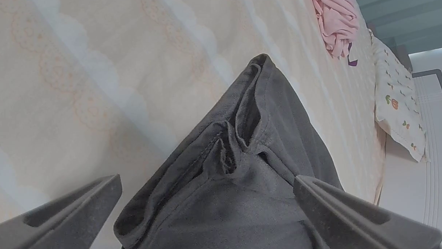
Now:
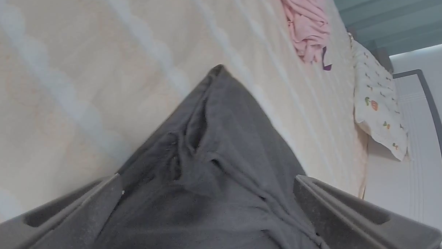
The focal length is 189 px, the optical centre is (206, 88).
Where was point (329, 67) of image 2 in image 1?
[354, 62]
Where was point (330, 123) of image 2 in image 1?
[354, 120]
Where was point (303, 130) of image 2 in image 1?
[331, 125]
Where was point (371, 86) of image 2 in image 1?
[392, 85]
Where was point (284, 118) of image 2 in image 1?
[316, 112]
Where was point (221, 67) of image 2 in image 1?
[265, 56]
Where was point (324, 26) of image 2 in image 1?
[353, 20]
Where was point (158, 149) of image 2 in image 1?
[206, 141]
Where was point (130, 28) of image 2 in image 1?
[174, 11]
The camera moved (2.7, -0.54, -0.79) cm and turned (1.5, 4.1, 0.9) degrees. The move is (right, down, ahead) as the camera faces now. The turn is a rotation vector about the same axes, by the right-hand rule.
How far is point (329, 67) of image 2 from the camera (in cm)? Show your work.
Same point in image 1: (354, 62)
Lens distortion: too large to triangulate
Depth ≈ 44.5 cm
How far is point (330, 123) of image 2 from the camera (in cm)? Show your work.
Same point in image 1: (354, 120)
Lens distortion: too large to triangulate
Depth ≈ 43.2 cm
